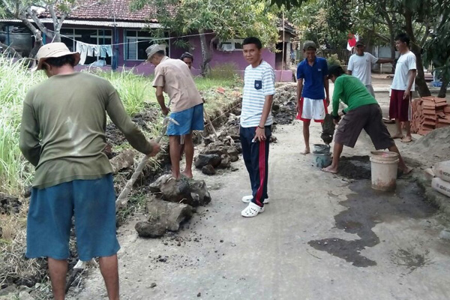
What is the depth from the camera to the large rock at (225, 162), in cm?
694.5
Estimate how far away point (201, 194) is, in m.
5.355
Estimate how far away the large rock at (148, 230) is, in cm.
444.5
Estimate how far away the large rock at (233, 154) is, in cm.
742.8
